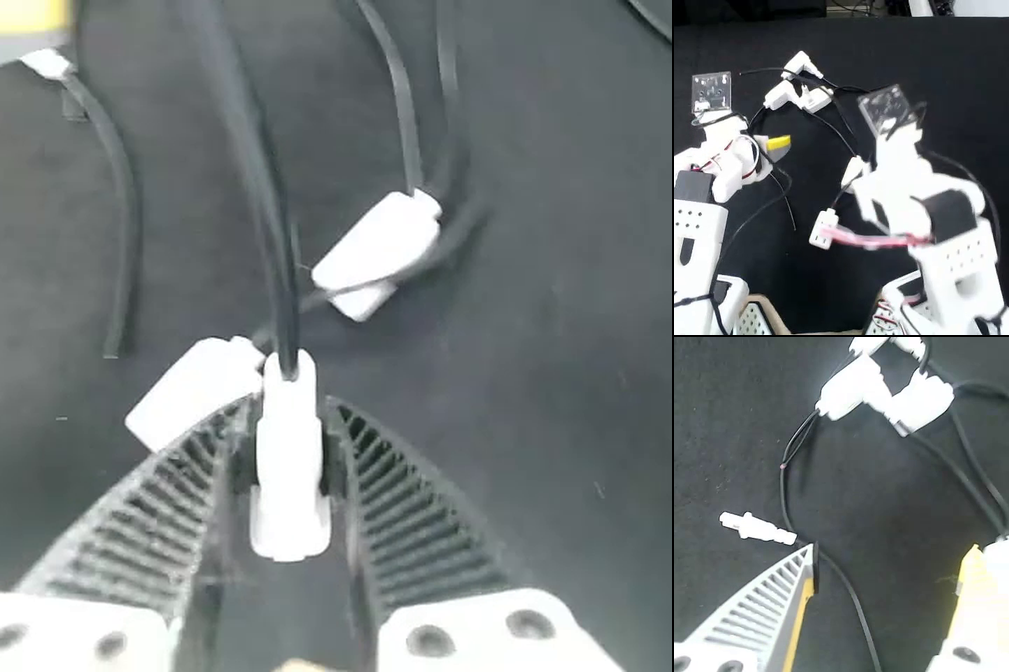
Which is further off, the white connector at 379,247 or the white plug at 287,489? Answer in a sentence.
The white connector is further away.
What is the true 3D distance from pixel 479,311 to the white plug at 287,489, in millimeters? Answer in a sentence.
My estimate is 170 mm.
Is the distance from the camera to pixel 591,339 greater than the distance to pixel 195,644? Yes or no?
Yes
I want to know how far pixel 189,146 is from the camera. Use millimeters. Answer in a sentence.
Its depth is about 274 mm.
Pixel 479,311 is how far from the camera, in millimeters? Tell me briefly.
Approximately 269 mm.
